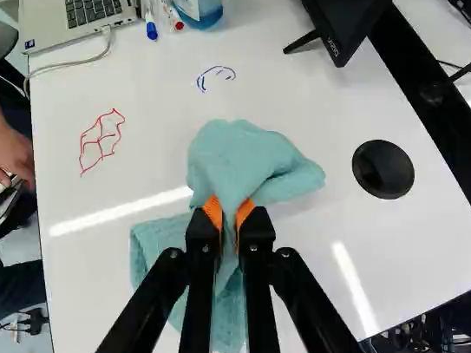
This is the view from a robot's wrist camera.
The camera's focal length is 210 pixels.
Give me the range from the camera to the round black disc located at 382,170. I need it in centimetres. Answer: Looking through the camera, the round black disc located at 382,170 is about 30.3 cm away.
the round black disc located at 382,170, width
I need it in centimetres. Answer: The real-world width of the round black disc located at 382,170 is close to 9.2 cm.
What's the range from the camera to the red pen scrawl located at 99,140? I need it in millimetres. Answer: Relative to the camera, the red pen scrawl located at 99,140 sits at a depth of 329 mm.
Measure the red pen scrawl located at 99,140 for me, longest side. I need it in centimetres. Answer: The longest side of the red pen scrawl located at 99,140 is approximately 9.9 cm.
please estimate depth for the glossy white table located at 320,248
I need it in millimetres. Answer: The glossy white table located at 320,248 appears at a camera distance of 277 mm.
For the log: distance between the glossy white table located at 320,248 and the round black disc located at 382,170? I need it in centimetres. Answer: From the glossy white table located at 320,248 to the round black disc located at 382,170 it is 14.9 cm.
